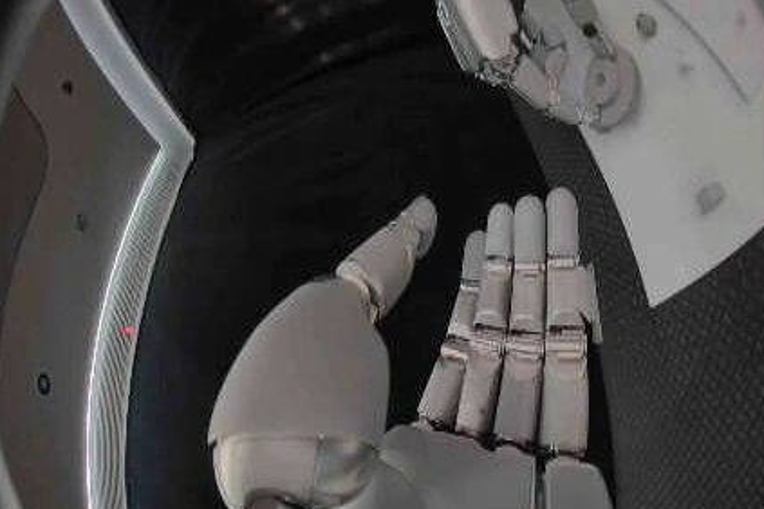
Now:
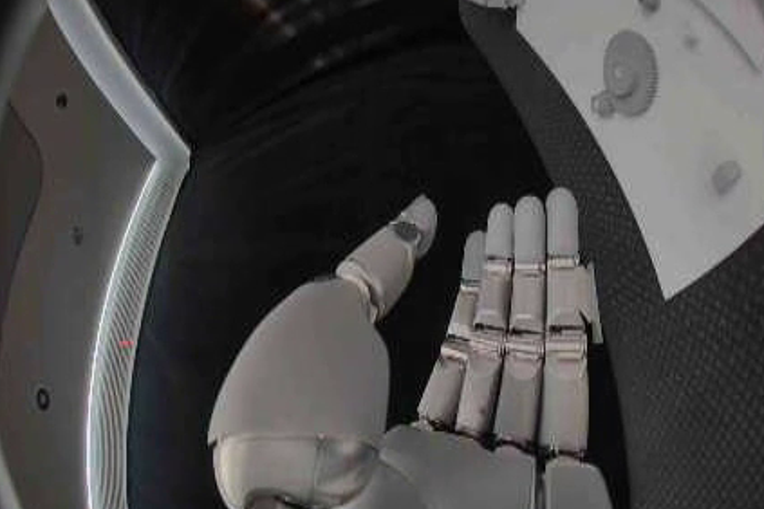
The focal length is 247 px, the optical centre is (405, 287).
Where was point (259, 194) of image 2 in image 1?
[262, 186]
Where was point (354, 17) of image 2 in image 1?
[361, 14]
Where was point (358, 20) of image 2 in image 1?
[364, 18]
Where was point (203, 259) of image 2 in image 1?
[205, 249]
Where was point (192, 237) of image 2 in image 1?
[194, 227]
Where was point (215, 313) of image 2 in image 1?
[217, 302]
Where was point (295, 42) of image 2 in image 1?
[302, 36]
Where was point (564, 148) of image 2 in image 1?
[560, 157]
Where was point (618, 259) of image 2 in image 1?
[608, 264]
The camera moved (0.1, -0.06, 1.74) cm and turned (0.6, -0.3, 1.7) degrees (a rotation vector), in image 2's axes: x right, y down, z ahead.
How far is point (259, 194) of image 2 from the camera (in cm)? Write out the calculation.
Same point in image 1: (262, 186)
Lens distortion: too large to triangulate
Depth by eye ≈ 91.6 cm
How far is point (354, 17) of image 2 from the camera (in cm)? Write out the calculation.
Same point in image 1: (361, 14)
Lens distortion: too large to triangulate
Depth by eye ≈ 92.4 cm
